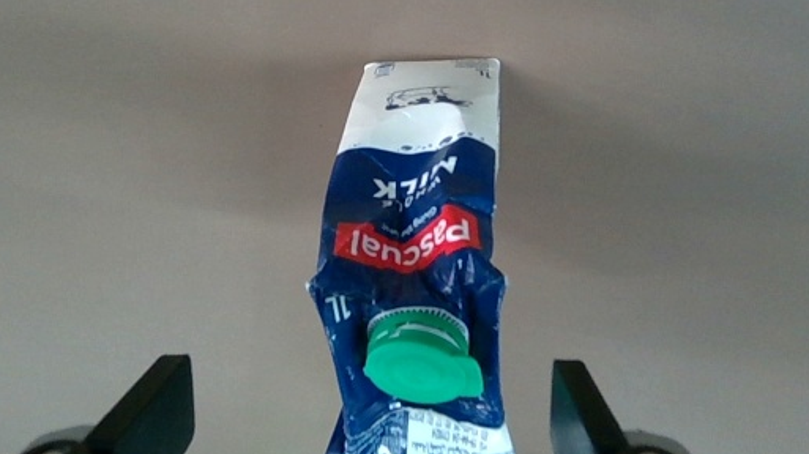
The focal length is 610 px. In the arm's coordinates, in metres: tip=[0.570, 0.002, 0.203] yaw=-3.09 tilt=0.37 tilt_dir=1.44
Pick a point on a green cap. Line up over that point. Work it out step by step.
Green cap: at (423, 357)
Going straight down, the gripper lands at: (382, 348)
Gap right in the image ~ 0.012 m
Gap up in the image ~ -0.002 m
Image right, in the arm's axes = (cos(yaw), sin(yaw)) = (cos(-3.09), sin(-3.09)) = (-0.999, -0.052)
Image up, in the arm's axes = (-sin(yaw), cos(yaw)) = (0.052, -0.999)
Move = gap right * image right + gap up * image up = 0.012 * (-0.999, -0.052) + (-0.002) * (0.052, -0.999) = (-0.012, 0.001) m
Goal = tip + move = (0.570, 0.002) + (-0.012, 0.001) = (0.558, 0.003) m
Length of the move = sqrt((-0.012)**2 + 0.001**2) = 0.012 m
Lined up already (within 0.02 m)? 0.012 < 0.02, so yes
